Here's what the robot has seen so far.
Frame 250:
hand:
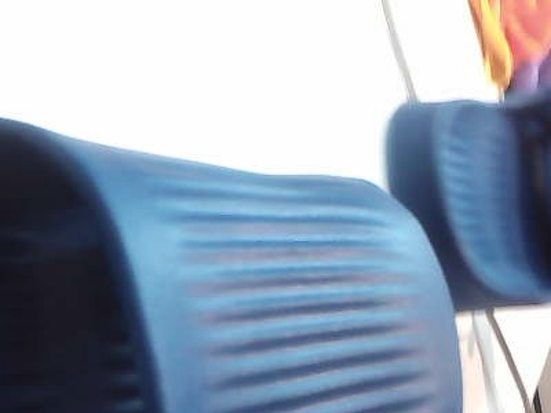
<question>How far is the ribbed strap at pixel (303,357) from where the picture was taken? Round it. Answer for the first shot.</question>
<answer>The depth is 4 in.</answer>
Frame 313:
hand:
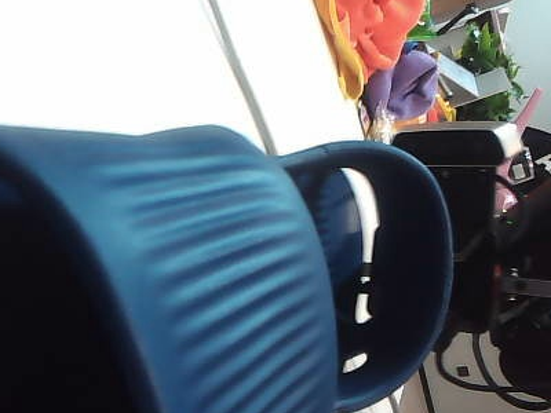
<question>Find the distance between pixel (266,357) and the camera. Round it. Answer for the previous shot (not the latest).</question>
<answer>About 4 in.</answer>
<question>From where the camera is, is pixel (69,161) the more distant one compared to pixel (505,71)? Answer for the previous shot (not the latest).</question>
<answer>no</answer>
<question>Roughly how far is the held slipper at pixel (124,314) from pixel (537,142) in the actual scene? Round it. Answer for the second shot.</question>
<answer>Best guess: 72 in.</answer>
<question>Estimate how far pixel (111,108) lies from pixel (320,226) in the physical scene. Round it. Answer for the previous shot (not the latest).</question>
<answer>The distance is about 4 in.</answer>
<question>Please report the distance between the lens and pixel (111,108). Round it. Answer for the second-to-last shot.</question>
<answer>The camera is 7 in from pixel (111,108).</answer>
